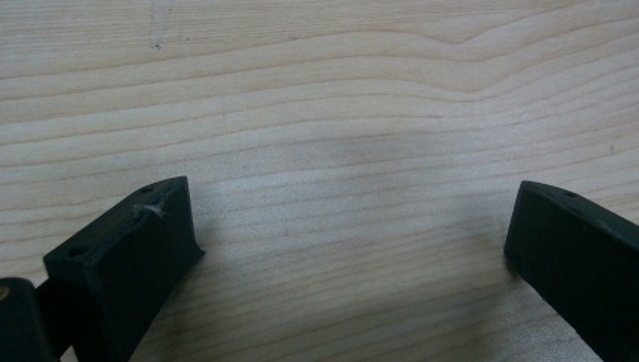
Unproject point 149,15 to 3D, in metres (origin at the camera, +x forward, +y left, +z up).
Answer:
(0.139, 0.073, 0.071)

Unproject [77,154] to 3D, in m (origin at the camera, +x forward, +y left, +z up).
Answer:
(0.111, 0.083, 0.009)

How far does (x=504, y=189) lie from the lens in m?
0.106

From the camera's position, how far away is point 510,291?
0.304 feet

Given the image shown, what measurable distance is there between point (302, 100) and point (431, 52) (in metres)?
0.057

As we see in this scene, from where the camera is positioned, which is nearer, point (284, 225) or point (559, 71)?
point (284, 225)

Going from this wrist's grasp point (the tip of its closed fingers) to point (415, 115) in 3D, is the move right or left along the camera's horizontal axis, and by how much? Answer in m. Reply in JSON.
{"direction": "right", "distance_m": 0.025}

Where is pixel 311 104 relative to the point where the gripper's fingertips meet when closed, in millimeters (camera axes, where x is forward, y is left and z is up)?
(6, 13, 35)

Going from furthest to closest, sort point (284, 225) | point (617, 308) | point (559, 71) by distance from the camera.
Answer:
1. point (559, 71)
2. point (284, 225)
3. point (617, 308)

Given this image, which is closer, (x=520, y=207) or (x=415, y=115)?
(x=520, y=207)

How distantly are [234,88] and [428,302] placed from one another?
9.8cm

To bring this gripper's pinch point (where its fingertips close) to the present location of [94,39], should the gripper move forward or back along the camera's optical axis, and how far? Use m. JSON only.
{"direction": "forward", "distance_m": 0.019}

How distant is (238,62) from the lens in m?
0.128

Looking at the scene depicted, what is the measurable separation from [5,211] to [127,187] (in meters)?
0.037

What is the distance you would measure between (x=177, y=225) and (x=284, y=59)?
0.080m

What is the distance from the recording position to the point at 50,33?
134 millimetres

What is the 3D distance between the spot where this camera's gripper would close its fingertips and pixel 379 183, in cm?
1.4

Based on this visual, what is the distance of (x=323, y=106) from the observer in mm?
120

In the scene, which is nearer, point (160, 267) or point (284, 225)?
point (160, 267)

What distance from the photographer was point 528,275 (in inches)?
3.39

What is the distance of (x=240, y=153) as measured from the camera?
0.112 meters

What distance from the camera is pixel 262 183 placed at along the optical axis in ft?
0.351

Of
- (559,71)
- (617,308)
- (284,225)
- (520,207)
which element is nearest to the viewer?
(617,308)

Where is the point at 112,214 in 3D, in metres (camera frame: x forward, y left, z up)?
(0.067, 0.043, -0.007)

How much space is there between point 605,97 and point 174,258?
0.155 metres

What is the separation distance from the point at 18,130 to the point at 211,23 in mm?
81

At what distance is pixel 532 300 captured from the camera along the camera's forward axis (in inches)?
3.60
